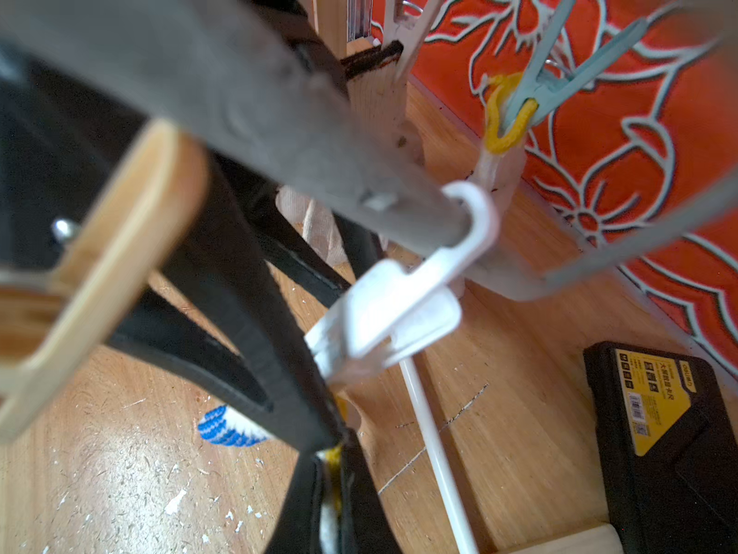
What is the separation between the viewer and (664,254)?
1.155 feet

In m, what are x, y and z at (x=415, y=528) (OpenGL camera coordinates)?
(0.035, -0.188, -0.259)

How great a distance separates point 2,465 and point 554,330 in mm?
539

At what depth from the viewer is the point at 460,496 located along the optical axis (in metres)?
0.270

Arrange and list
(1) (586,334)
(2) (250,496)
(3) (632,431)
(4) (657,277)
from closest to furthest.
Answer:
1. (2) (250,496)
2. (3) (632,431)
3. (1) (586,334)
4. (4) (657,277)

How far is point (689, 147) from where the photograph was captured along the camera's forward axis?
0.993 ft

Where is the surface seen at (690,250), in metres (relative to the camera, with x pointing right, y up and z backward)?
(0.300, 0.023, -0.335)

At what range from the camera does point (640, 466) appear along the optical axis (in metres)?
0.269

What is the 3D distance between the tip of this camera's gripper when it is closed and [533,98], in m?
0.184

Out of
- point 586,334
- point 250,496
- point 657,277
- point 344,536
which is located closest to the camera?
point 344,536

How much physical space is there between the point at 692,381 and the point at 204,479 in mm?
426

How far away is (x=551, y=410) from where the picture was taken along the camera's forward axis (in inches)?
12.04

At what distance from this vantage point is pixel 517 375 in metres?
0.317

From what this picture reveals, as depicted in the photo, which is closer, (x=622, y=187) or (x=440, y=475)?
(x=440, y=475)

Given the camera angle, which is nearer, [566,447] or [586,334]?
[566,447]

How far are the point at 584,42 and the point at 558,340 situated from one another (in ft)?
0.896

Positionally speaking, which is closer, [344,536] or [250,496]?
[344,536]

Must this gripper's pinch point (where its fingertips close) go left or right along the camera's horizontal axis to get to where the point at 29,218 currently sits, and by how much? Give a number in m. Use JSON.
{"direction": "left", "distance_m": 0.049}

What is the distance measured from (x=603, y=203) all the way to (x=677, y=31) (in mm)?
149

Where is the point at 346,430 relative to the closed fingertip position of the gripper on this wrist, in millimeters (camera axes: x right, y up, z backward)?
(5, 9, 8)

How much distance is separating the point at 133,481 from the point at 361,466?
29.7 cm

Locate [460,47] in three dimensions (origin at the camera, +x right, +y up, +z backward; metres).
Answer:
(0.122, 0.294, -0.440)

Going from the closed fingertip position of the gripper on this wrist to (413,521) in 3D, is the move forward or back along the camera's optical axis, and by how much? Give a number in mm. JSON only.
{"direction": "forward", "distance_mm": 165}

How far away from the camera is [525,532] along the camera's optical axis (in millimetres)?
265

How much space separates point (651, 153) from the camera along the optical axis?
0.325 metres

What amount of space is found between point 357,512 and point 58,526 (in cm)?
34.5

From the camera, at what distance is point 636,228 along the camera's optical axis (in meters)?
0.364
